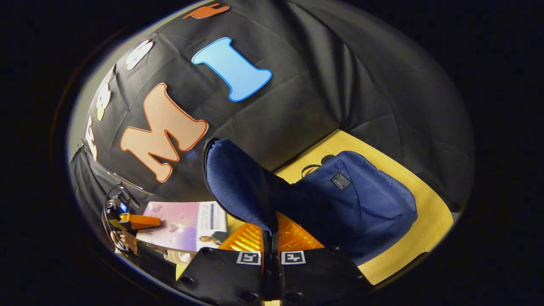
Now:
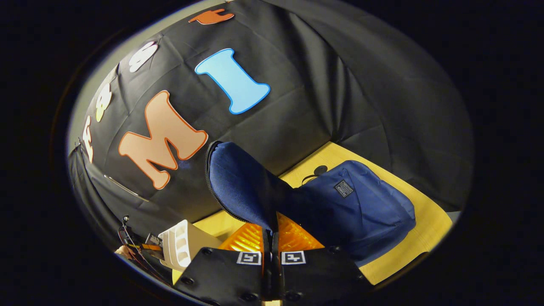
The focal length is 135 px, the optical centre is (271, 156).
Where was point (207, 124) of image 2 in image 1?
[207, 113]
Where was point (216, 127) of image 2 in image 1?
[216, 116]
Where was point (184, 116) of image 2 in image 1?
[183, 107]
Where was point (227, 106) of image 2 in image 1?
[227, 94]
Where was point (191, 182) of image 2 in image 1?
[194, 174]
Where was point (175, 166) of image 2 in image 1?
[176, 158]
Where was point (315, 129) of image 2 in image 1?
[322, 117]
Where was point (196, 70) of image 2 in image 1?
[193, 61]
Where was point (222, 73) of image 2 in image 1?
[221, 61]
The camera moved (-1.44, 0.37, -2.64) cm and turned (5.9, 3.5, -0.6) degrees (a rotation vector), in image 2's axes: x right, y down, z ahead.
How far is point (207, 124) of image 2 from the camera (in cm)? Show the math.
In image 1: (207, 113)
Lens distortion: too large to triangulate
Depth by eye: about 44.9 cm
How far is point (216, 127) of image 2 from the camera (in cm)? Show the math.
In image 1: (216, 116)
Lens distortion: too large to triangulate
Depth by eye: about 46.3 cm
